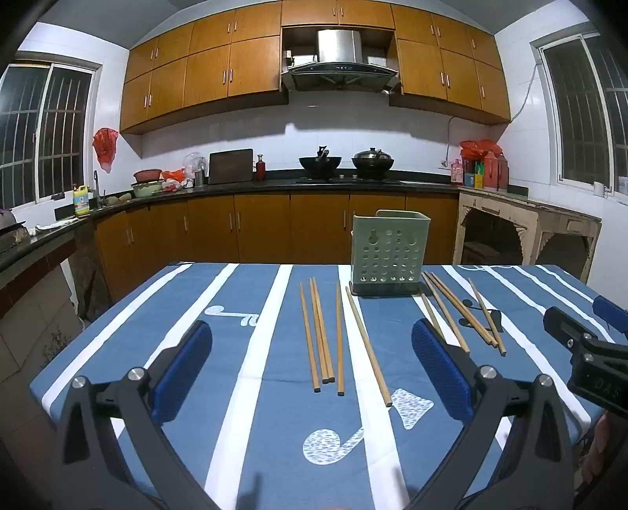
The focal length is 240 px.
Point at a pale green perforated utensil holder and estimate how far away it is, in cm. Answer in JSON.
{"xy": [389, 241], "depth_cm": 39.1}
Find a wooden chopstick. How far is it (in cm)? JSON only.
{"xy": [384, 392], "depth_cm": 21.6}
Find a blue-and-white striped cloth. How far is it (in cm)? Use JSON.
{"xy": [262, 441], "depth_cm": 16.4}
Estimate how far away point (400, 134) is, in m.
1.847
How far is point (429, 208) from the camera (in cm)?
149.4
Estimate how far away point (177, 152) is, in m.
1.964
